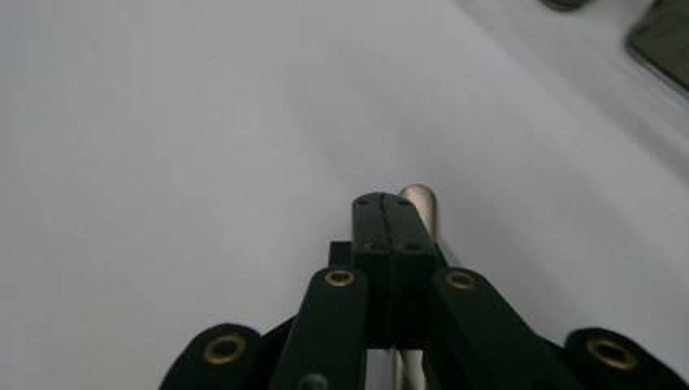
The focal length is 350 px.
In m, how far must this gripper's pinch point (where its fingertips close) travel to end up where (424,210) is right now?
0.017

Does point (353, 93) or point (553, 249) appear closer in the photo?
point (553, 249)

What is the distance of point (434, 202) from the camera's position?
0.381ft

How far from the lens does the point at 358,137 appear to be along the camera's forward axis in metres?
0.127

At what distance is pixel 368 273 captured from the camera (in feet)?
0.239

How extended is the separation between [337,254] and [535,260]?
0.215ft

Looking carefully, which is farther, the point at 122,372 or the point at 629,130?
the point at 629,130

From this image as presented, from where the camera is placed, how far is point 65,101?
0.459ft

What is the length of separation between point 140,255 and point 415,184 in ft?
0.304

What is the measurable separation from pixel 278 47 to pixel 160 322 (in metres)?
0.111

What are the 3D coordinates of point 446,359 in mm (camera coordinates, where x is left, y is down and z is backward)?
(-18, 29, -62)

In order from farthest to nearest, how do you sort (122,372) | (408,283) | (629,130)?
1. (629,130)
2. (122,372)
3. (408,283)

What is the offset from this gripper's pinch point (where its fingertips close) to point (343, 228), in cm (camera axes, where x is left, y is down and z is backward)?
(0.9, 0.4, -0.2)

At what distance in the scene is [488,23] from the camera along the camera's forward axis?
0.478 feet

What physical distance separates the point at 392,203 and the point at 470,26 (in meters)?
0.097

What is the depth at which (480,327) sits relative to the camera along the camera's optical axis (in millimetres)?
55

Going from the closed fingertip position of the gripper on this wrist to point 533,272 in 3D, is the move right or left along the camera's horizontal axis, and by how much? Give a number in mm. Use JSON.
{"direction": "right", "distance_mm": 48}

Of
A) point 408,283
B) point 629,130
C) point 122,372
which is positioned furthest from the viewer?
point 629,130

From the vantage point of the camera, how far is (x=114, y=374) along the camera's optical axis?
0.100 metres

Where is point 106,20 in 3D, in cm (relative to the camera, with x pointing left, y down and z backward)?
(10.6, -7.8, -15.7)

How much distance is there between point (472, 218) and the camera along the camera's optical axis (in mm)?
114

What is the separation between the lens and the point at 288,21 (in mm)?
151

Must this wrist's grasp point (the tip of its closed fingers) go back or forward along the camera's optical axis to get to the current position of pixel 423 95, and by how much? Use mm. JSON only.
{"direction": "forward", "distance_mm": 21}

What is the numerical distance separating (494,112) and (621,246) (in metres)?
0.059

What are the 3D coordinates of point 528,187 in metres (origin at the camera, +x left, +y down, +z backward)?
(-0.061, -0.002, -0.117)

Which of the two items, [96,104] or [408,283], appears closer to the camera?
[408,283]
